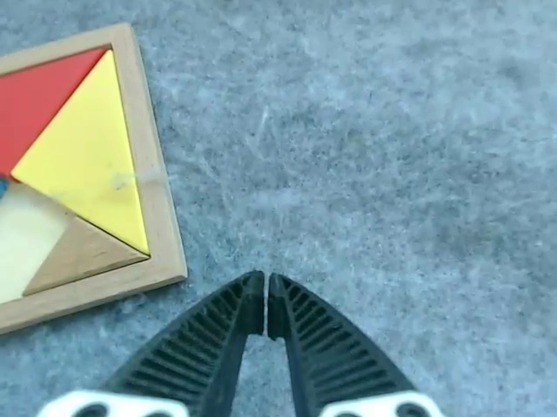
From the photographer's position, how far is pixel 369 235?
0.150 metres

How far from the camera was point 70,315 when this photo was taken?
5.81 inches

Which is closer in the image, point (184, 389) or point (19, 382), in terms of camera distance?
point (184, 389)

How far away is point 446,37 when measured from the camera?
0.172m

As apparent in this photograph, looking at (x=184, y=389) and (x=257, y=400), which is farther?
(x=257, y=400)

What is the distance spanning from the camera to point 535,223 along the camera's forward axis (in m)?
0.146

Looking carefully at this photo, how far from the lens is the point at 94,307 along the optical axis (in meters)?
0.148

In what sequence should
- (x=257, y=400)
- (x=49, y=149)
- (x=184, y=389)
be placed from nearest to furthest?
(x=184, y=389) → (x=257, y=400) → (x=49, y=149)

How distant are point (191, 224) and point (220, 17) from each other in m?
0.099

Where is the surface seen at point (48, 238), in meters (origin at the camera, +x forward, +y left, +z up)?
(0.152, 0.093, -0.011)

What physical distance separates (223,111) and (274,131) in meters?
0.024

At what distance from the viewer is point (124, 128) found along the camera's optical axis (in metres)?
0.160

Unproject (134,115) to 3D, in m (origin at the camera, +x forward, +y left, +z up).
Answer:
(0.162, 0.063, 0.039)

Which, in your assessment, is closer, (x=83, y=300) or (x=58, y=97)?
(x=83, y=300)

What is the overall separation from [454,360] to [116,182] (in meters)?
0.140

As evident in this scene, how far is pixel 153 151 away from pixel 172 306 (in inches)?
2.40

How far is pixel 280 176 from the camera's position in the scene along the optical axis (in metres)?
0.158

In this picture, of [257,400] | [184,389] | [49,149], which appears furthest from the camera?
[49,149]

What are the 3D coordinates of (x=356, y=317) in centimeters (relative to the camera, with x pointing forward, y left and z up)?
(14.2, -2.4, -3.9)

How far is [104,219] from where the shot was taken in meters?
0.149

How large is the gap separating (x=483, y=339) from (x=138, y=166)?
0.467ft

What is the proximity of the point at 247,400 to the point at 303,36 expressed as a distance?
151mm

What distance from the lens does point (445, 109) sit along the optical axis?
16.1 cm
